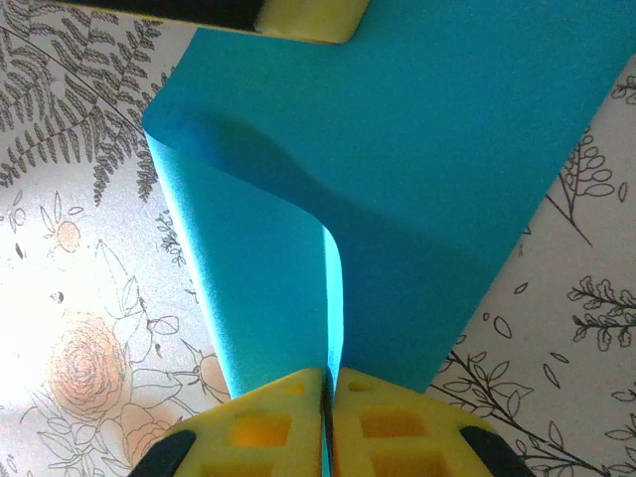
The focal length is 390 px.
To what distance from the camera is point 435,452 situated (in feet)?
0.188

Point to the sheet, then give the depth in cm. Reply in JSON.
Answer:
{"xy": [427, 149], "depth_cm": 8.6}

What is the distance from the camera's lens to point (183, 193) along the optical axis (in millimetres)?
99

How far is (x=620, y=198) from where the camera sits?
0.078m

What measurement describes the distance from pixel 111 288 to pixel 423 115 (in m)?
0.107

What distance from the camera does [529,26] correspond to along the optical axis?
0.258 ft

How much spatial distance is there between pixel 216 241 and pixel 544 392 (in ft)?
0.275

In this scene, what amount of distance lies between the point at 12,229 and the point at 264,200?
108 millimetres

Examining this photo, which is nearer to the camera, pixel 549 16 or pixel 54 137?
pixel 549 16

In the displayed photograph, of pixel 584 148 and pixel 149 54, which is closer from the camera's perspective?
pixel 584 148

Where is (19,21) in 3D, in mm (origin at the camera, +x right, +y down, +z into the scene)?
(-102, -74, 131)

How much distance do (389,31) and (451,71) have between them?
0.055 feet

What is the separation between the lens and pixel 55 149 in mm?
129

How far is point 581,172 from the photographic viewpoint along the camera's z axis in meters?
0.080

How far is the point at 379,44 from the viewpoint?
8.7 cm

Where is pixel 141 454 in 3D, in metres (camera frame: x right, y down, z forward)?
(-0.058, 0.070, 0.125)

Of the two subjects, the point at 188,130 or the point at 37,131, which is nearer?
the point at 188,130

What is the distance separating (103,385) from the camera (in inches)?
5.05
